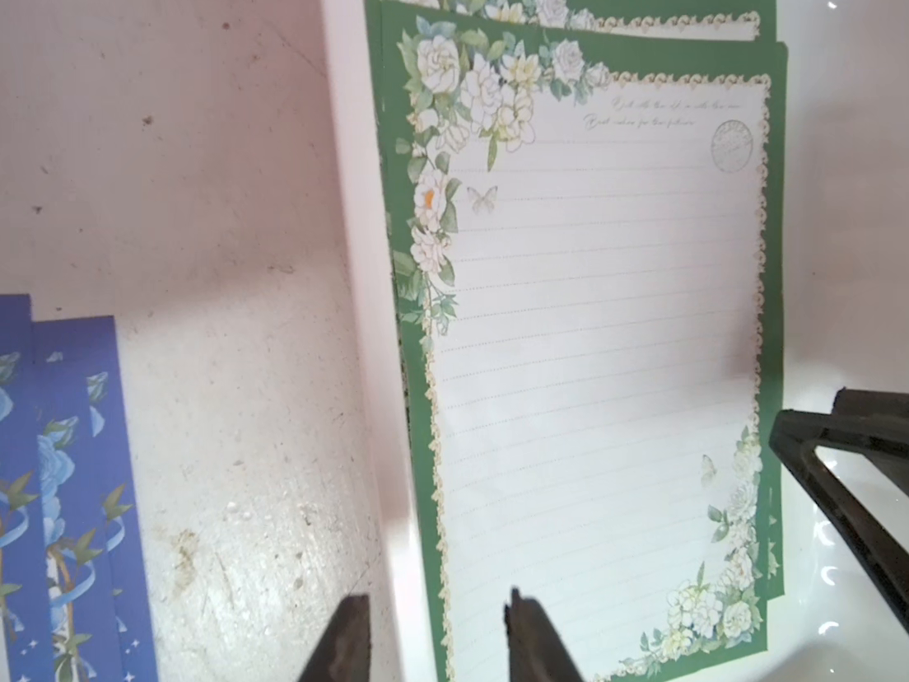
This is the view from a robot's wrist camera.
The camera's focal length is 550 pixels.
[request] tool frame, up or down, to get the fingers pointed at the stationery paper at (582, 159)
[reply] It's up.
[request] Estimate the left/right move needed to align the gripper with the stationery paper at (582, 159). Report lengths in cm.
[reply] About 5.4 cm right.
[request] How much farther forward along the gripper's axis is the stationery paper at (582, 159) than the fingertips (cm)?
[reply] Approximately 14.2 cm.
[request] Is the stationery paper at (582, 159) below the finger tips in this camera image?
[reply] No.
